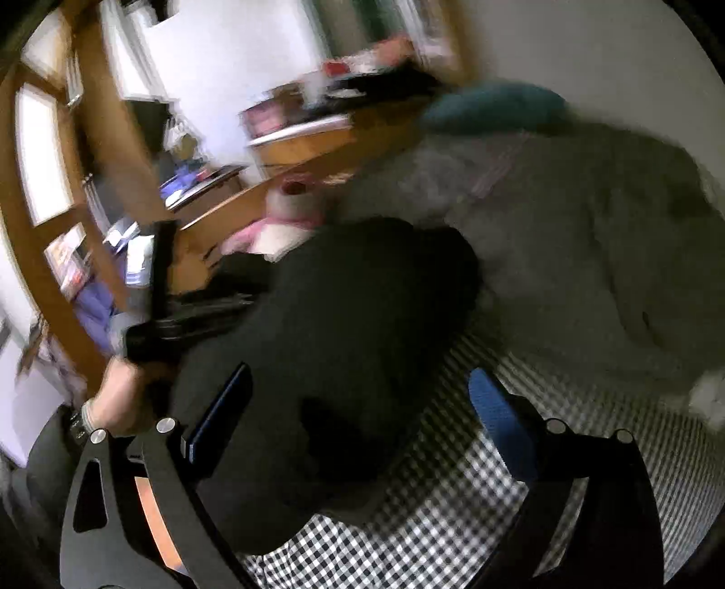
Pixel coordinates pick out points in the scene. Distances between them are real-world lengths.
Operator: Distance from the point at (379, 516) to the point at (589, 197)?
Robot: ~575 millimeters
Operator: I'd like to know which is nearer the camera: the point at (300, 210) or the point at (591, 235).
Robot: the point at (591, 235)
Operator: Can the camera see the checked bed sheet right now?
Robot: yes
